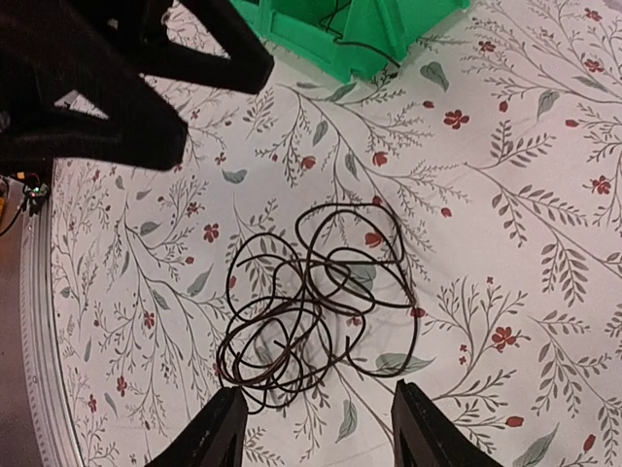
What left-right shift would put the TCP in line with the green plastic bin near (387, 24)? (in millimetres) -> Approximately 51 millimetres to the right.
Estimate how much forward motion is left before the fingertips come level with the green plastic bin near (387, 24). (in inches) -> About 6.8 inches along the axis.
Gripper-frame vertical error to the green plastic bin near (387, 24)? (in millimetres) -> You'd move 133 millimetres up.
